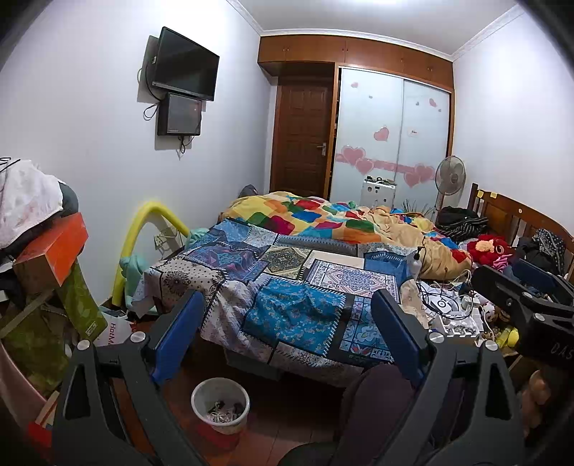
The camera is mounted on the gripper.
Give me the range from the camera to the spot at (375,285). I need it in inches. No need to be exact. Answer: 27 in.
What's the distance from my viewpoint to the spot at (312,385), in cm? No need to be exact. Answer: 75 cm.
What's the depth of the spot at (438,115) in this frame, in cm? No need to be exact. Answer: 195 cm.
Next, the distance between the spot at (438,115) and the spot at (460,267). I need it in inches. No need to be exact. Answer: 86 in.
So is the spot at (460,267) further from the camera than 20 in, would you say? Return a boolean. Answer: True
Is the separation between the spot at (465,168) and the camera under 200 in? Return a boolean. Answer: True
